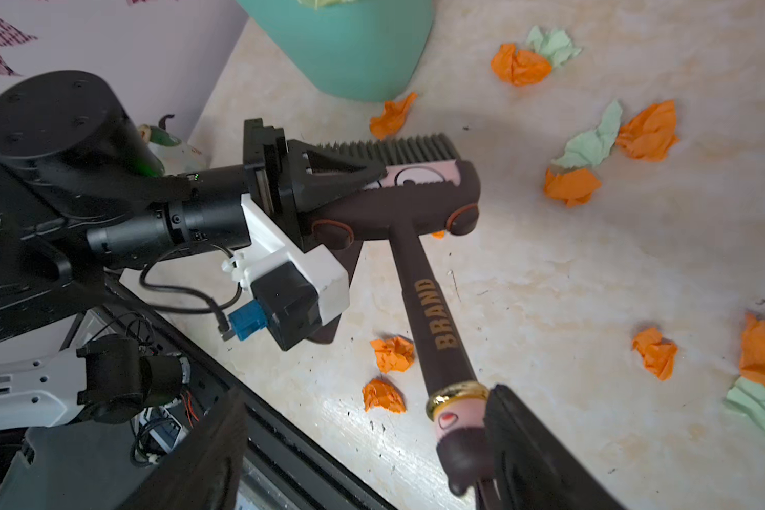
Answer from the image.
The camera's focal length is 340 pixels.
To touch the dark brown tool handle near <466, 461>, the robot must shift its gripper 4.0 centimeters right, 5.1 centimeters down and 1.5 centimeters forward.
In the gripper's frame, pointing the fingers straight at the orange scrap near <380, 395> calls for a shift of 2.1 centimeters right and 25.9 centimeters down.
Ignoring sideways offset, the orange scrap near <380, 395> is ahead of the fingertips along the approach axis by 19.5 centimeters.
